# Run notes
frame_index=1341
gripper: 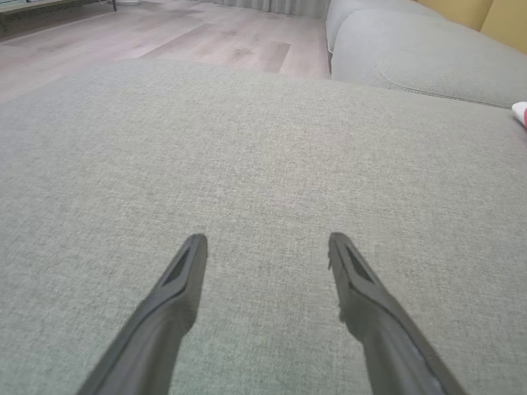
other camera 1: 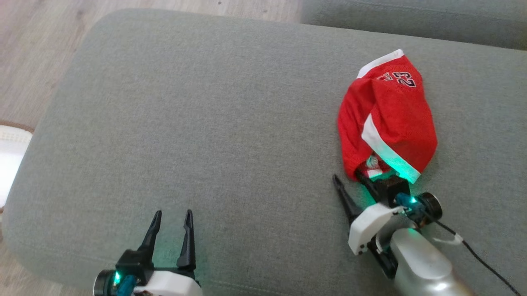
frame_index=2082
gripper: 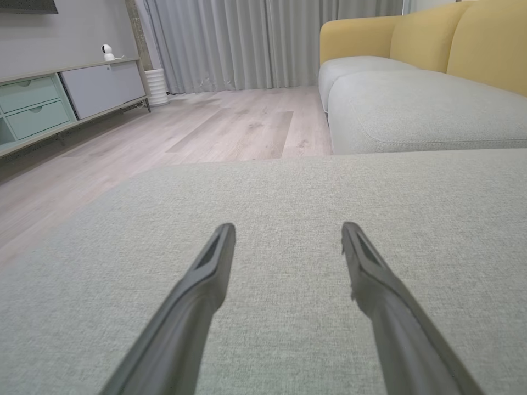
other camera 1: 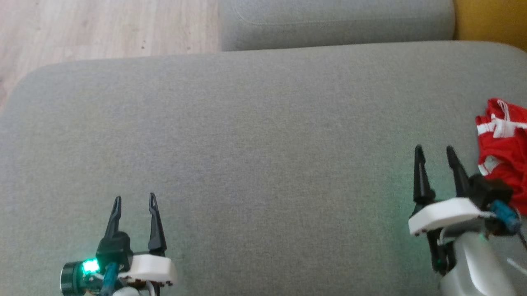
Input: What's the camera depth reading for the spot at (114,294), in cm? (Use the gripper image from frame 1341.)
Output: Its depth is about 14.3 cm.
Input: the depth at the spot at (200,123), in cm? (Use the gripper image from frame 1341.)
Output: The depth is 26.4 cm.
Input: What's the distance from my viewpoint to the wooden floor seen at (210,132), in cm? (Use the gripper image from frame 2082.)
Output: 195.8 cm or so.
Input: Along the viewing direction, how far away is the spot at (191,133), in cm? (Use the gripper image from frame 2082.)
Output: 197.8 cm or so.
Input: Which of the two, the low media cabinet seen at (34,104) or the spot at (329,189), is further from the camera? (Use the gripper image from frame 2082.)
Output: Farther: the low media cabinet seen at (34,104)
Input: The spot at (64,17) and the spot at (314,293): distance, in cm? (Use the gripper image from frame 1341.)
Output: About 280.4 cm, straight-line.
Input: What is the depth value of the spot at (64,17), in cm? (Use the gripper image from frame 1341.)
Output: 217.8 cm.
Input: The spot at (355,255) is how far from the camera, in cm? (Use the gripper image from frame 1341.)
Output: Estimated at 9.2 cm.
